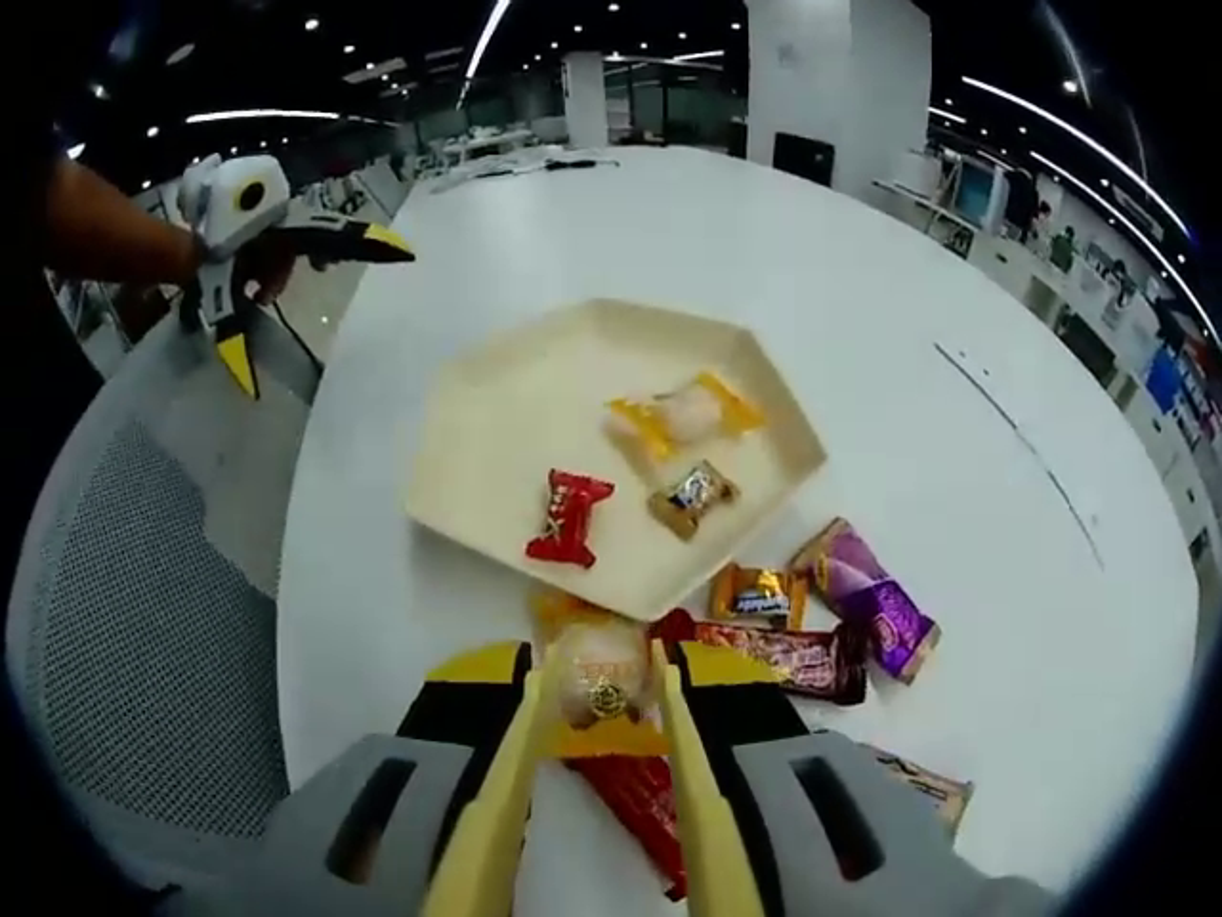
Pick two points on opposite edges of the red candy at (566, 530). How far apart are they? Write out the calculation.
True size ≈ 4.1 cm
Opposite edges: (558, 562), (582, 473)
Size in pixels = √((582 − 558)² + (562 − 473)²) = 92 px
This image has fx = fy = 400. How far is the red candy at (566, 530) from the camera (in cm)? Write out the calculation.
Distance from the camera = focal length × true size / size in pixels = 400 × 4.1 / 92 = 17.8 cm
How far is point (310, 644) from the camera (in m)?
0.153
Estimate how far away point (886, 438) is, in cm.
22.1
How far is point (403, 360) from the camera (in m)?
0.300
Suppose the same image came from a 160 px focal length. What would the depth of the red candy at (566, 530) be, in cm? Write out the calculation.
Distance from the camera = focal length × true size / size in pixels = 160 × 4.1 / 92 = 7.1 cm
